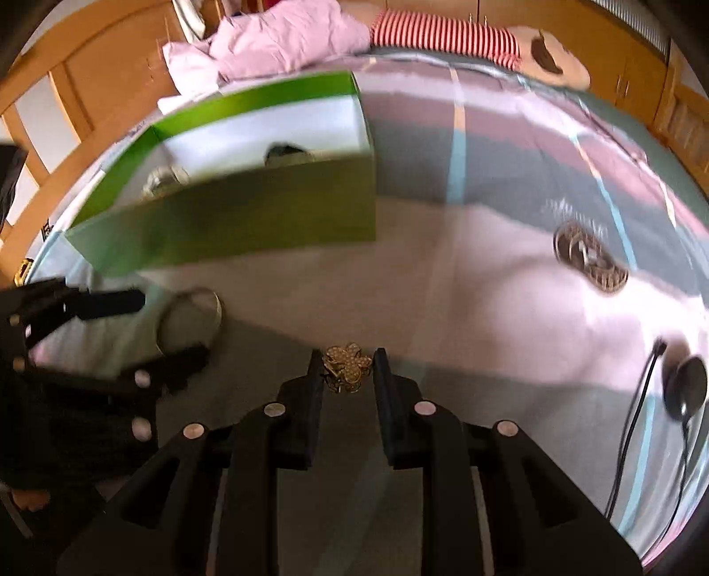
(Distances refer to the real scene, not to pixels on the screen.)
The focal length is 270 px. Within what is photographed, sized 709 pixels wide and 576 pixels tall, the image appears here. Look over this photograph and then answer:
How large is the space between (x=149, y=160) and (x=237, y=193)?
0.824 ft

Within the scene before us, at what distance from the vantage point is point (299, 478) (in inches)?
4.44

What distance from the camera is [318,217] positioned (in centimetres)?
16.5

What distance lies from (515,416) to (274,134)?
362mm

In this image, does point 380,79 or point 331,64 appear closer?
point 380,79

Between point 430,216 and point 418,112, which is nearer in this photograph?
point 430,216

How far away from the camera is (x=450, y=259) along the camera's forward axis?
0.572ft

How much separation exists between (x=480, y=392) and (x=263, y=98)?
13.65 inches

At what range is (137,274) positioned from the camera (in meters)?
0.195

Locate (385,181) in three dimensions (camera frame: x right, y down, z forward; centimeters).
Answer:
(3.1, -9.3, 22.2)

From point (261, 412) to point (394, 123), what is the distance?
0.330 metres

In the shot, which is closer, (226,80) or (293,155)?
(293,155)

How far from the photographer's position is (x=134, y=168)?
0.752ft

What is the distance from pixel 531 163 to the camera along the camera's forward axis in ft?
0.766

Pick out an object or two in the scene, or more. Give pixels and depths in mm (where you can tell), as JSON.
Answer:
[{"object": "bed", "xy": [510, 185], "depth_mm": 212}, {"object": "crumpled lilac quilt", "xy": [288, 40]}, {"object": "red-and-white striped cloth", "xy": [443, 37]}]

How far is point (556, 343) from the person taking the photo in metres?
0.135

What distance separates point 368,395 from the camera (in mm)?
135

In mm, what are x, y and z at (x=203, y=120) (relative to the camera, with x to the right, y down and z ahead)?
(-183, -210, 257)
